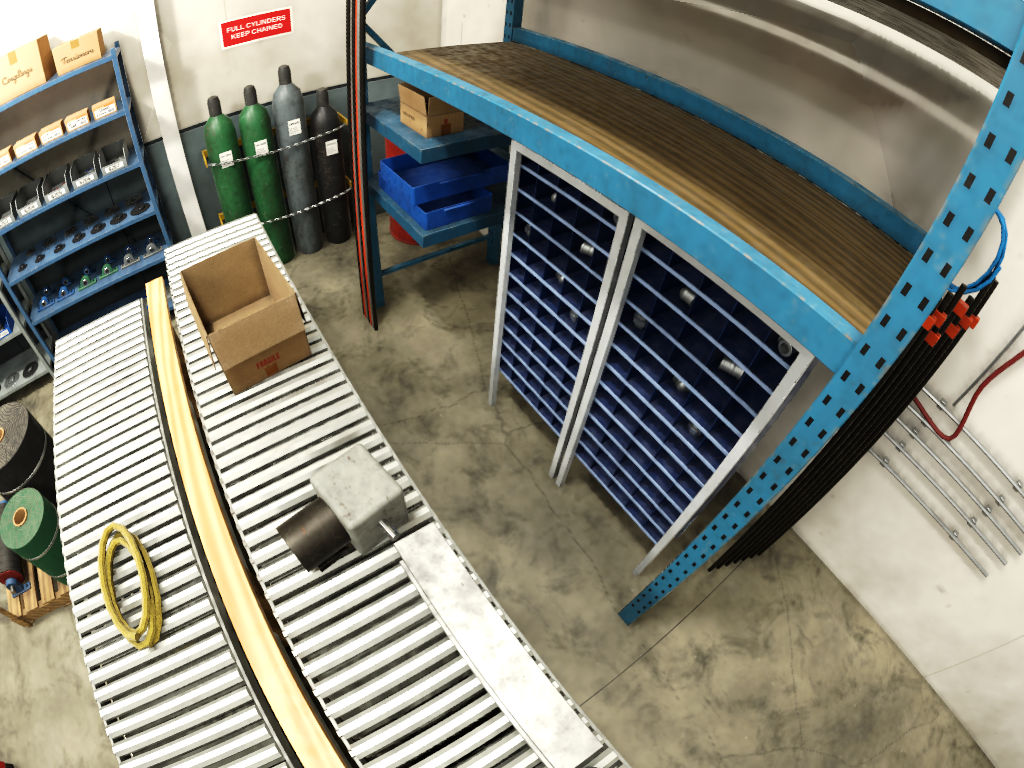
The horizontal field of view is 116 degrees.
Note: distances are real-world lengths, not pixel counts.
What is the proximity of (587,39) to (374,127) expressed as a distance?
1.222 m

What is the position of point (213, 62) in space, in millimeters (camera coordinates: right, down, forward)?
(-1922, -2070, 2379)

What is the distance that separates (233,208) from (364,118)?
153.9cm

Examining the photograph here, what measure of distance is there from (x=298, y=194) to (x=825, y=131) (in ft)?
10.775

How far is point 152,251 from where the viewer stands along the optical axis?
2715 millimetres

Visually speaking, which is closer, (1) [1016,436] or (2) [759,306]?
(2) [759,306]

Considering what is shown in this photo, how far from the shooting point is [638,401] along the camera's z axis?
6.244 ft

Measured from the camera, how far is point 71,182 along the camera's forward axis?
207.2 cm

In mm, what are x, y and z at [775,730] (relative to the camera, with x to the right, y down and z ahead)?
(1244, 1636, 1755)

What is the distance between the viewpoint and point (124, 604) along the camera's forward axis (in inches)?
46.09

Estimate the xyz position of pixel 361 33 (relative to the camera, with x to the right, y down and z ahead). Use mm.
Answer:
(-650, -1513, 1742)

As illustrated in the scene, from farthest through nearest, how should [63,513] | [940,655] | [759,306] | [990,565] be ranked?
[940,655]
[990,565]
[63,513]
[759,306]

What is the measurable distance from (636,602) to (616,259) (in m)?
1.386

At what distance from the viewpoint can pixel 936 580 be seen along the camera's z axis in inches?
67.25

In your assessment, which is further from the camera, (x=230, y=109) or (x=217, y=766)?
(x=230, y=109)

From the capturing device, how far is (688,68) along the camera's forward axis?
1871 millimetres

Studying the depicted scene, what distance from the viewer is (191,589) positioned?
1256 mm

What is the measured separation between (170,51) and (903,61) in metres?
3.752

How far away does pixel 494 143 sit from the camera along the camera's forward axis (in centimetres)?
209.4

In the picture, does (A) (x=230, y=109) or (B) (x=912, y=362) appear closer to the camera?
(B) (x=912, y=362)

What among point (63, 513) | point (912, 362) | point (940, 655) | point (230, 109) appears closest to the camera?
point (912, 362)

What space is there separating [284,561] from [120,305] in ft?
10.021

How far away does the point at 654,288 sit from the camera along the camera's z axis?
151.9cm
